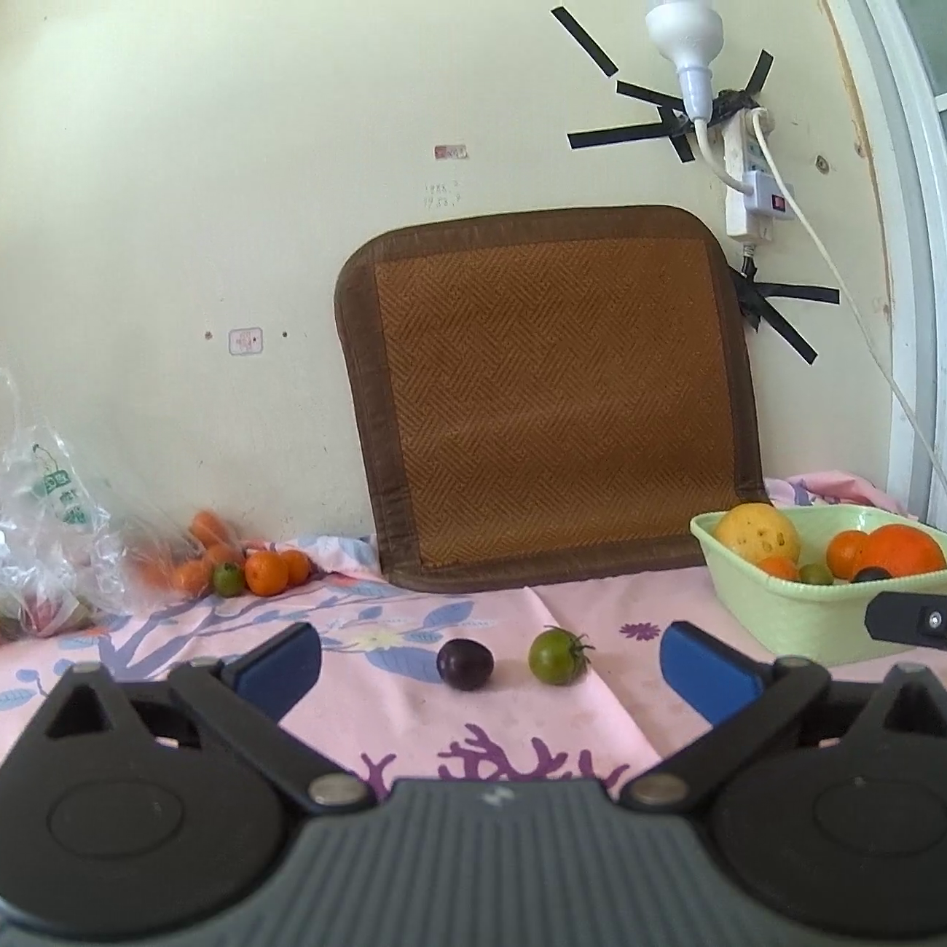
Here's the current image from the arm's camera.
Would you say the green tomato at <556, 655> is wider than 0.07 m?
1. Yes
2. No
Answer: 2
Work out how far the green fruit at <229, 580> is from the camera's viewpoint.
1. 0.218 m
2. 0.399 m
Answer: 2
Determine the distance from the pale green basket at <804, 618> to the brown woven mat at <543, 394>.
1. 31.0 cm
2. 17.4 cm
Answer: 1
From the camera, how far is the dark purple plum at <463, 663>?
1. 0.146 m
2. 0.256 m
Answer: 2
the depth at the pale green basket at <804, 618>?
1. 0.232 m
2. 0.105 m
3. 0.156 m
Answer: 1
